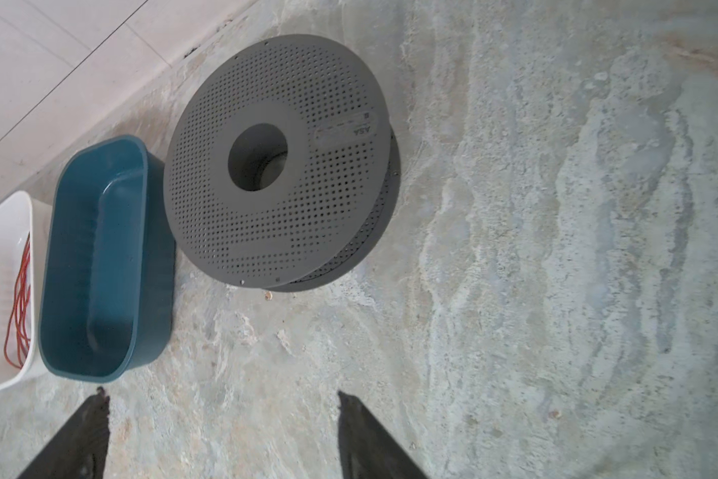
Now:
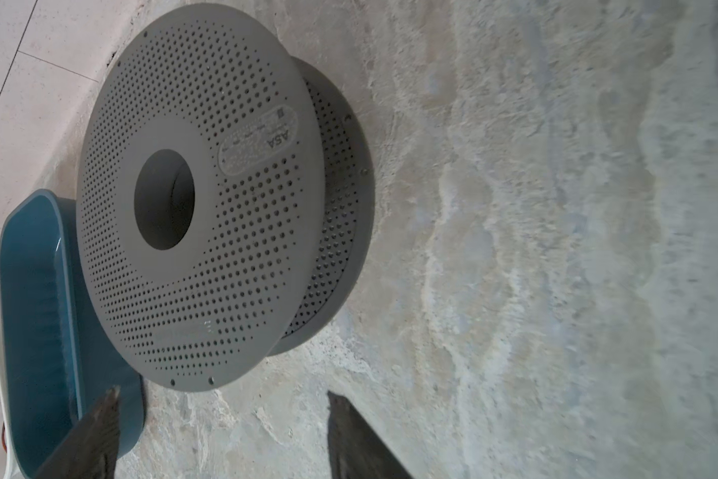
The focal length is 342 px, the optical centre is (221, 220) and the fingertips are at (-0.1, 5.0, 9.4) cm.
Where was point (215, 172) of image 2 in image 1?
[309, 144]
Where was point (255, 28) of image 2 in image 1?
[358, 62]
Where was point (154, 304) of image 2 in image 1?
[236, 227]
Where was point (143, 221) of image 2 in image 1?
[232, 171]
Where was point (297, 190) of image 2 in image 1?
[370, 162]
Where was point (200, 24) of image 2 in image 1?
[316, 48]
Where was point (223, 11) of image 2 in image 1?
[336, 46]
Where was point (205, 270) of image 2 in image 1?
[287, 206]
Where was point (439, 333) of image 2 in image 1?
[426, 281]
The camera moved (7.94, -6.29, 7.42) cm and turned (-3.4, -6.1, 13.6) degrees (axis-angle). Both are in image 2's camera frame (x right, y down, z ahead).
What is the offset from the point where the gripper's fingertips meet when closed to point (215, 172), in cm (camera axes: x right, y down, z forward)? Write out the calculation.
Same point in image 1: (309, 144)
Lens distortion: small
Without the rotation = (309, 144) rotated by (3.4, 6.1, -13.6) degrees = (326, 96)
Shift in x = 326 − 215 = 111 px
Pixels from centre = 326 − 221 = 105 px
Depth = (focal length × move right − pixels from centre × move ahead) ÷ shift = (342 × 7.94 − 105 × 7.42) ÷ 111 = (2715.48 − 779.1) ÷ 111 = 1936.38 ÷ 111 = 17.4 cm
Right of the camera ≈ -0.3 cm
Down from the camera ≈ -2.3 cm
Offset = (right, down, depth) − fingertips = (-0.3, -2.3, 17.4) − (-0.1, 5.0, 9.4) = (-0.2, -7.3, 8.0) cm
Between the fingers? no
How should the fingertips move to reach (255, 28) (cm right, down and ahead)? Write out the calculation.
Same point in image 1: (358, 62)
Lens distortion: small
Without the rotation = (358, 62) rotated by (3.4, 6.1, -13.6) degrees = (360, -6)
Shift in x = 360 − 255 = 105 px
Pixels from centre = 360 − 221 = 139 px
Depth = (focal length × move right − pixels from centre × move ahead) ÷ shift = (342 × 7.94 − 139 × 7.42) ÷ 105 = (2715.48 − 1031.38) ÷ 105 = 1684.1 ÷ 105 = 16.0 cm
Right of the camera ≈ 1.6 cm
Down from the camera ≈ -8.4 cm
Offset = (right, down, depth) − fingertips = (1.6, -8.4, 16.0) − (-0.1, 5.0, 9.4) = (1.7, -13.4, 6.6) cm
Between the fingers? no
